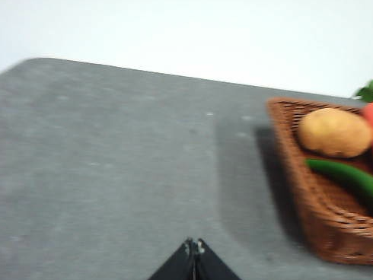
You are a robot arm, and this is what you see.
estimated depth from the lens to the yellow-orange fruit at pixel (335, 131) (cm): 43.6
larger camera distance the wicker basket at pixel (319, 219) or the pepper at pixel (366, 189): pepper
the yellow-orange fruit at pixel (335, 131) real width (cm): 6.2
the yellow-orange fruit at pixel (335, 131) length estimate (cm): 9.5
